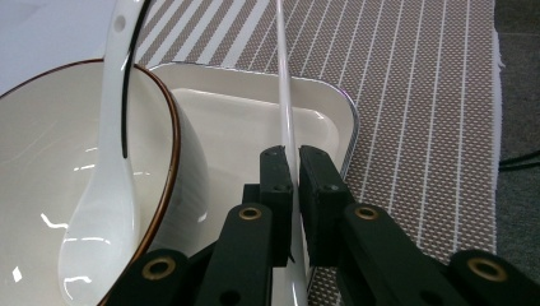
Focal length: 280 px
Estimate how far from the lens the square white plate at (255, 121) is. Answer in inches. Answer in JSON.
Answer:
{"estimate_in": 6.5}
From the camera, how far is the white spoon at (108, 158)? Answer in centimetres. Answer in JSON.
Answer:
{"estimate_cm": 11.3}
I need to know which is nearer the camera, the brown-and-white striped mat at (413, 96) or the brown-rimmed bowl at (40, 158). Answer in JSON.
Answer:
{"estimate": "brown-rimmed bowl"}
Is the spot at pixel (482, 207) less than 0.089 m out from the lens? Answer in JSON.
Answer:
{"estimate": false}
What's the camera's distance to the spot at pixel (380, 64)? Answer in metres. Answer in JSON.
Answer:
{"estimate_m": 0.166}
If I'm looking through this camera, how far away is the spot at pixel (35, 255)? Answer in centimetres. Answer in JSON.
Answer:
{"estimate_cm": 12.0}
